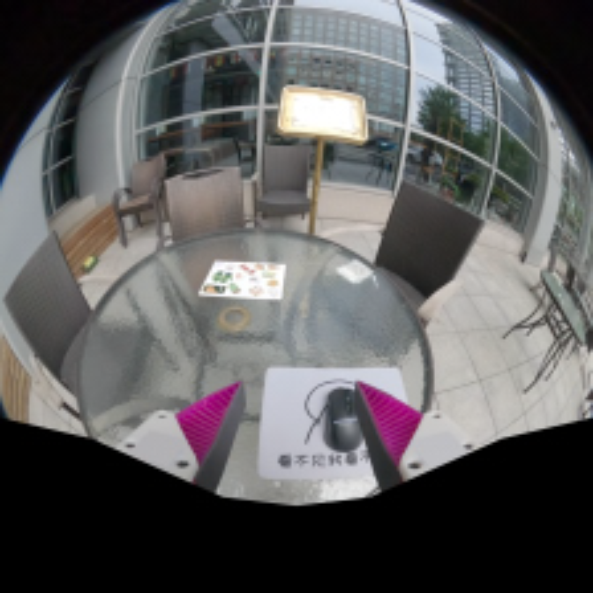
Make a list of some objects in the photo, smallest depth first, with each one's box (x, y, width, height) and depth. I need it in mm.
black computer mouse: [323, 387, 40, 66], 298 mm
white mouse pad: [259, 368, 149, 111], 310 mm
yellow tape ring: [217, 307, 34, 24], 506 mm
gold sign stand: [278, 85, 90, 151], 848 mm
brown wicker chair: [376, 183, 108, 140], 1053 mm
brown wicker chair: [164, 167, 82, 77], 1259 mm
brown wicker chair: [111, 154, 56, 92], 2164 mm
brown wicker chair: [254, 146, 58, 71], 2343 mm

